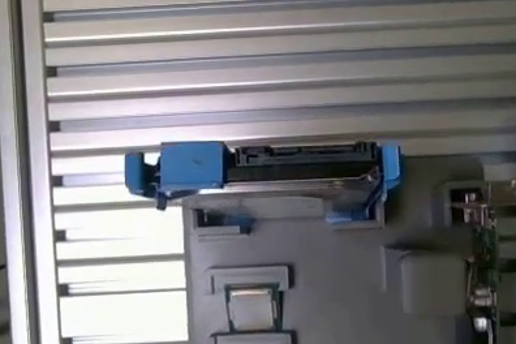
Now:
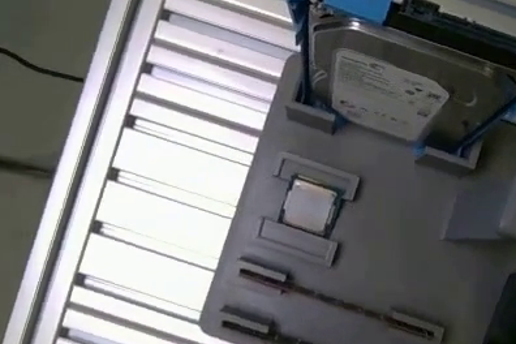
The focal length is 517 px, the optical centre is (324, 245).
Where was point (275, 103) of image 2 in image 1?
[185, 228]
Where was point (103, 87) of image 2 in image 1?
[27, 269]
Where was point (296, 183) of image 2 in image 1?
[231, 293]
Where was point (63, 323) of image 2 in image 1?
out of view
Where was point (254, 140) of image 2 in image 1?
[180, 263]
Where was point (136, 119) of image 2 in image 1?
[67, 285]
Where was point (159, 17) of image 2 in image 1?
[52, 185]
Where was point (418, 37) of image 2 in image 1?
[261, 181]
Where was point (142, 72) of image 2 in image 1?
[56, 241]
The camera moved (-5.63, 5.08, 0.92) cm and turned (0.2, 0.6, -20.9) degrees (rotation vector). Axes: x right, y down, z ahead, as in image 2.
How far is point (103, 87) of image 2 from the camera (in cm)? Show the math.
Match in image 1: (27, 269)
Lens distortion: small
Corrected for the turn = (27, 269) rotated by (-0.2, -0.6, 20.9) degrees = (31, 162)
Disparity in y = 162 - 87 = 75 px
Pixels from centre = 162 - 245 = -83 px
Depth = (focal length × move down - pixels from centre × move ahead) / disparity = (517 × 5.08 - (-83) × 0.92) / 75 = (2626.36 - (-76.36)) / 75 = 2702.72 / 75 = 36.0 cm
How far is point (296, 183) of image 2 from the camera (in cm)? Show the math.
Match in image 1: (231, 293)
Lens distortion: small
Corrected for the turn = (231, 293) rotated by (-0.2, -0.6, 20.9) degrees = (214, 257)
Disparity in x = 214 - 296 = -82 px
Pixels from centre = 214 - 324 = -110 px
Depth = (focal length × move right - pixels from centre × move ahead) / disparity = (517 × (-5.63) - (-110) × 0.92) / (-82) = (-2910.71 - (-101.2)) / (-82) = -2809.51 / (-82) = 34.3 cm
